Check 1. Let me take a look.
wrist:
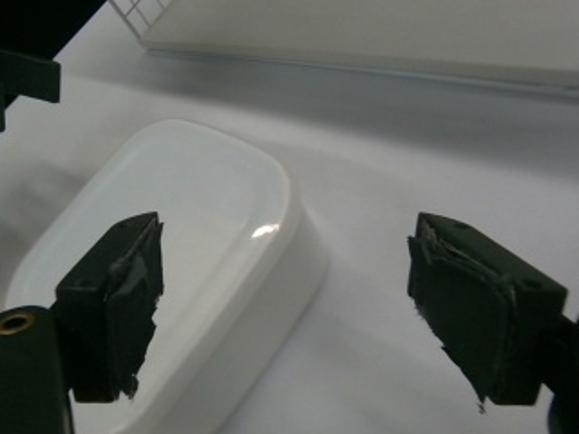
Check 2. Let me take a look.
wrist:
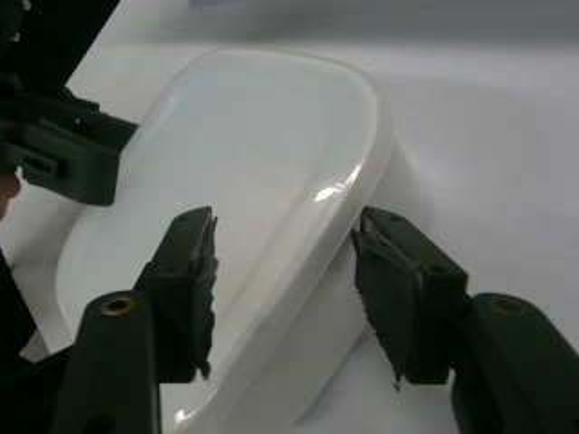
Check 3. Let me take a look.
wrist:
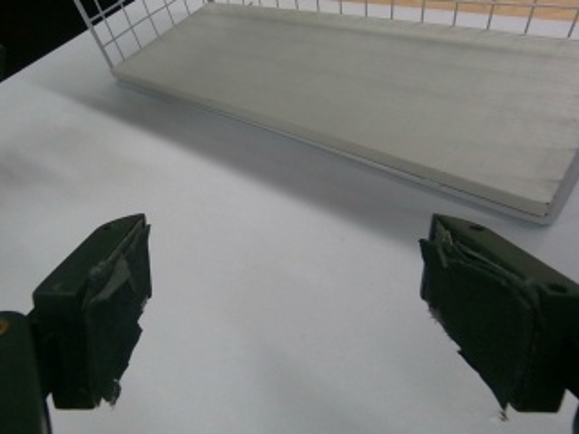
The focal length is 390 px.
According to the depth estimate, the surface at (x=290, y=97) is 29.5 cm from the camera.
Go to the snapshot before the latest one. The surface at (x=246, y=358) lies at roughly 10.2 cm from the camera.
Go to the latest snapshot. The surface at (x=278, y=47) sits 34.9 cm from the camera.
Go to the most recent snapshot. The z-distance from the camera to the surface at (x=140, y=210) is 26.5 cm.
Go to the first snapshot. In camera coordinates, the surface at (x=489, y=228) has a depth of 17.2 cm.
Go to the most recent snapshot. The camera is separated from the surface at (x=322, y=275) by 20.9 cm.
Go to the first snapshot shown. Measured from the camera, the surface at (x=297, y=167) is 22.7 cm away.
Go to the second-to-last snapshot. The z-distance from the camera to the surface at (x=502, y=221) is 13.7 cm.
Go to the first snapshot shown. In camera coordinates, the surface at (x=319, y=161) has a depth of 22.3 cm.
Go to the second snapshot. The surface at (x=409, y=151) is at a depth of 16.6 cm.
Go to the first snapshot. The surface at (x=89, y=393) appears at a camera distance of 6.7 cm.
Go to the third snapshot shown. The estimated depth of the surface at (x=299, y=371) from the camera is 17.9 cm.
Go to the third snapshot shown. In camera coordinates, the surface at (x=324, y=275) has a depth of 20.9 cm.
